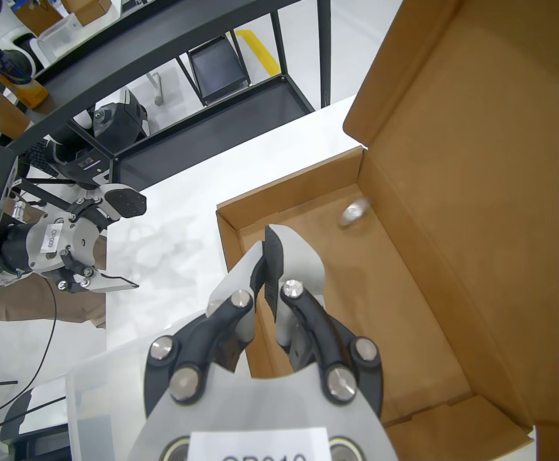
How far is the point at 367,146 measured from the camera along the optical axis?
0.816 feet

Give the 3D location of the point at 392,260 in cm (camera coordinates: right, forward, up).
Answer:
(15.2, 26.6, -4.4)

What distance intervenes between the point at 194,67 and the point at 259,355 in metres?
1.885

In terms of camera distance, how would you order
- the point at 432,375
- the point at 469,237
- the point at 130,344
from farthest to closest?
the point at 130,344
the point at 432,375
the point at 469,237

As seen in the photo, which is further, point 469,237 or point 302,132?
point 302,132

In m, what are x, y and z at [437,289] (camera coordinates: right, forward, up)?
(0.172, 0.213, -0.067)

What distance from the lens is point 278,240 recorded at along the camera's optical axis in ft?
0.345

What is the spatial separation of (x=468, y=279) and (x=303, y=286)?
0.181 m

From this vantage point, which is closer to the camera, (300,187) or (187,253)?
(300,187)

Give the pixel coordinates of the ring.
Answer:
(354, 213)

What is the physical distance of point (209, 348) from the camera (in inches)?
2.60

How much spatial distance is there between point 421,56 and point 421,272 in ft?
0.695

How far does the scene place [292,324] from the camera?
0.275 ft

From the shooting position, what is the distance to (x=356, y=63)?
1404 mm

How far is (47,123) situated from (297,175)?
0.544 m

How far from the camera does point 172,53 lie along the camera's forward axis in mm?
370

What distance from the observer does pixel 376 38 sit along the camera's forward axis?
1.477 metres

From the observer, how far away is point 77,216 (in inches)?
9.17
